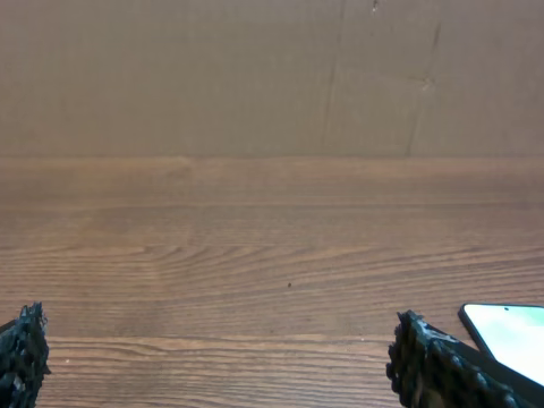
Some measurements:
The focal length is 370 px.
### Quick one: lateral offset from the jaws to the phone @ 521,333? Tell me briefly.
Should be 24 cm right.

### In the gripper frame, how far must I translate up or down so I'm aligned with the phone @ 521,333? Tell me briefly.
A correction of 15 cm down.

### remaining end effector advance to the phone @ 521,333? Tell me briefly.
Approximately 14 cm.

